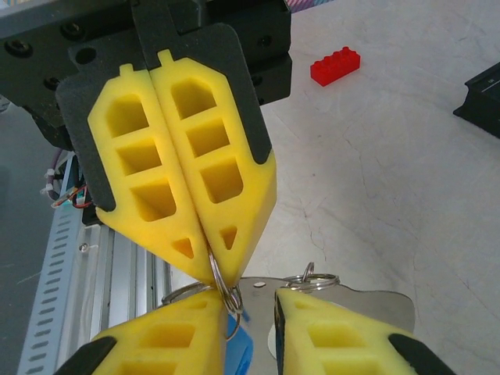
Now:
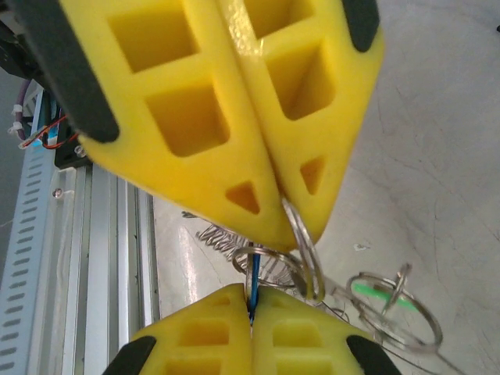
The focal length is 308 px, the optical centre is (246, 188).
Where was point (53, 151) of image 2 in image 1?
[81, 210]
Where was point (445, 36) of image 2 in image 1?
[413, 117]
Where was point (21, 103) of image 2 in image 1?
[54, 167]
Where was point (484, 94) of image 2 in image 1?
[448, 164]
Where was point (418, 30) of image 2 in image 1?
[391, 111]
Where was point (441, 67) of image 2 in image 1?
[411, 142]
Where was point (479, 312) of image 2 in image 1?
[457, 353]
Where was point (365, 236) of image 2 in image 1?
[355, 285]
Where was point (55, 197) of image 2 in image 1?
[81, 251]
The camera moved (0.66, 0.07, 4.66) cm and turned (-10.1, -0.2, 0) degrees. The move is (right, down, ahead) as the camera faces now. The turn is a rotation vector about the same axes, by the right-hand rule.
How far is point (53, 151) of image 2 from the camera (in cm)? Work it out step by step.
In image 1: (81, 210)
Lens distortion: small
Corrected for the turn = (81, 210) rotated by (10.1, 0.2, 0) degrees = (82, 156)
Disparity in x = 82 - 53 = 29 px
Pixels from centre = 82 - 246 = -164 px
Depth = (focal length * move right - pixels from centre * move ahead) / disparity = (308 * 0.66 - (-164) * 4.66) / 29 = (203.28 - (-764.24)) / 29 = 967.52 / 29 = 33.4 cm
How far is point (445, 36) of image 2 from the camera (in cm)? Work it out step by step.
In image 1: (413, 117)
Lens distortion: small
Corrected for the turn = (413, 117) rotated by (10.1, 0.2, 0) degrees = (424, 57)
Disparity in x = 424 - 445 = -21 px
Pixels from centre = 424 - 246 = 178 px
Depth = (focal length * move right - pixels from centre * move ahead) / disparity = (308 * 0.66 - 178 * 4.66) / (-21) = (203.28 - 829.48) / (-21) = -626.2 / (-21) = 29.8 cm
